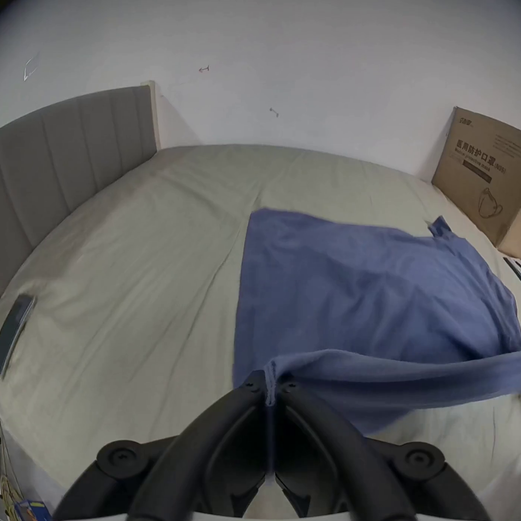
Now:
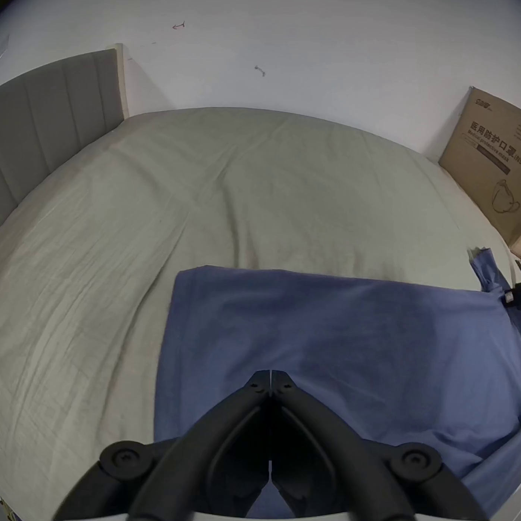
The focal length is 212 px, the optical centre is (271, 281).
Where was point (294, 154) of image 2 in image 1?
[307, 185]
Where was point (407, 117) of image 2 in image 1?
[400, 145]
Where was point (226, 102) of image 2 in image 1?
[247, 139]
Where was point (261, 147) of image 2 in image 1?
[282, 180]
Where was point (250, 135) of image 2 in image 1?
[271, 170]
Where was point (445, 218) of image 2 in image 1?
[428, 226]
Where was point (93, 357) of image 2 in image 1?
[181, 303]
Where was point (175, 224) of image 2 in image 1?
[231, 230]
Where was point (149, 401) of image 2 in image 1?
[225, 324]
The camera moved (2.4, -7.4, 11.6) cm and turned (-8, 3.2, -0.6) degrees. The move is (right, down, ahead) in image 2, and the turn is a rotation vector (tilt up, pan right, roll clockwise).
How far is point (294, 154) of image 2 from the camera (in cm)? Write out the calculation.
In image 1: (307, 185)
Lens distortion: too large to triangulate
Estimated depth ≈ 38.5 cm
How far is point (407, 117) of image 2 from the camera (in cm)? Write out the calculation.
In image 1: (400, 145)
Lens distortion: too large to triangulate
Estimated depth ≈ 62.0 cm
